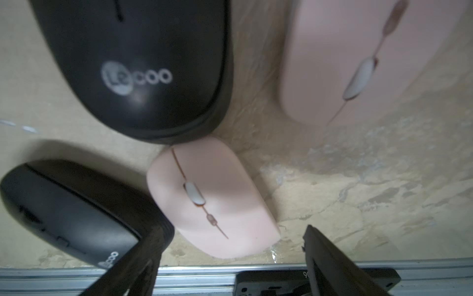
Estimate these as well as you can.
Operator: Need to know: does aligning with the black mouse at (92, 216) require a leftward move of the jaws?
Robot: yes
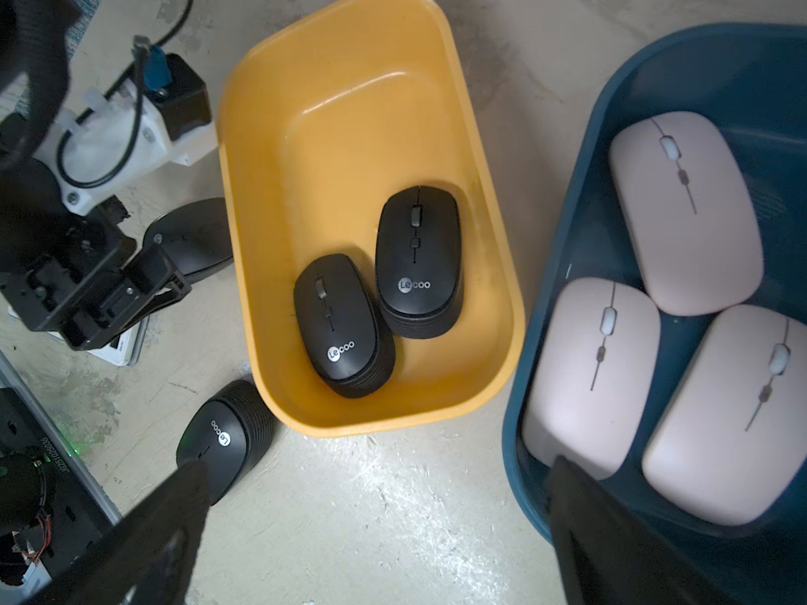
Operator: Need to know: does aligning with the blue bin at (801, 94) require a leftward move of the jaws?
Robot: no
